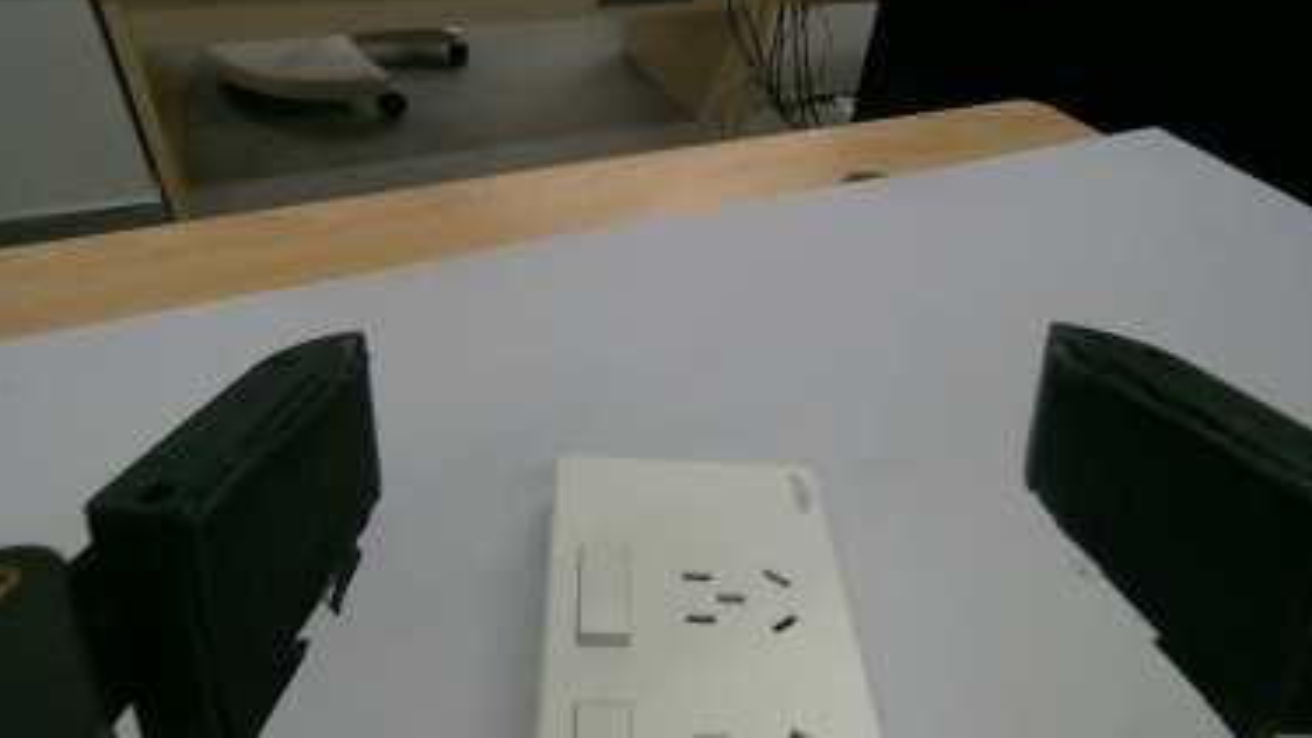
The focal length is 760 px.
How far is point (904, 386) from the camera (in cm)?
32.0
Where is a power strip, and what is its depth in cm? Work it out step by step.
Position in the image: (701, 648)
Opposite edges: (547, 596), (841, 596)
Size in the image = 841 − 547 = 294 px
Real size ≈ 8.3 cm
Depth = focal length × real size / size in the image = 760 × 8.3 / 294 = 21.5 cm
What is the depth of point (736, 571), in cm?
21.8
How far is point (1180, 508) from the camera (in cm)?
7.3
